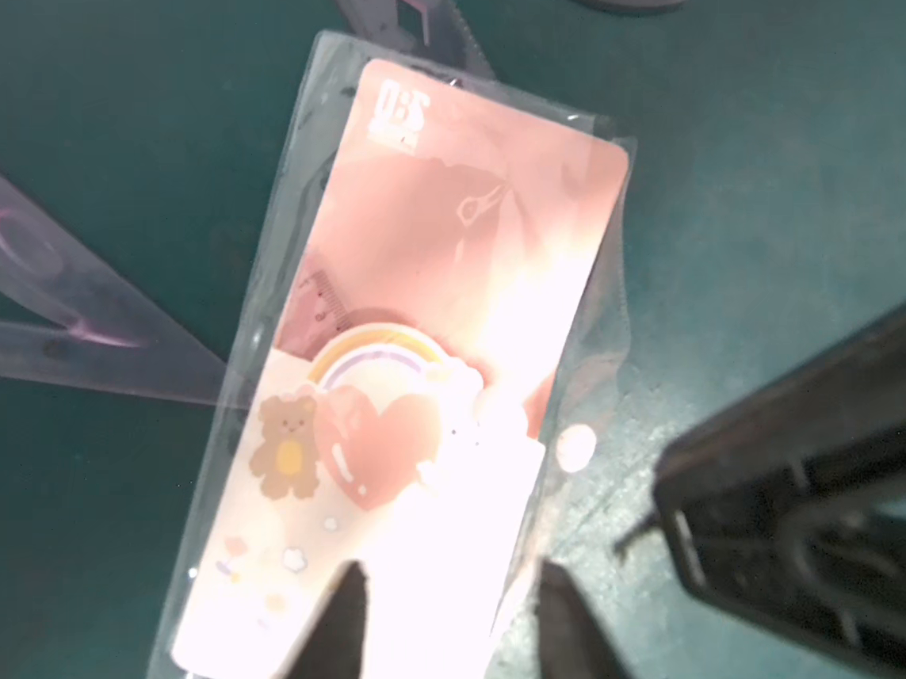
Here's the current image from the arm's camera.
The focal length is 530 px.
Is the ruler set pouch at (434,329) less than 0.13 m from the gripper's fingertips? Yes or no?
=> yes
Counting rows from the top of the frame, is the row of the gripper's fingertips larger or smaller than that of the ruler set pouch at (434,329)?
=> larger
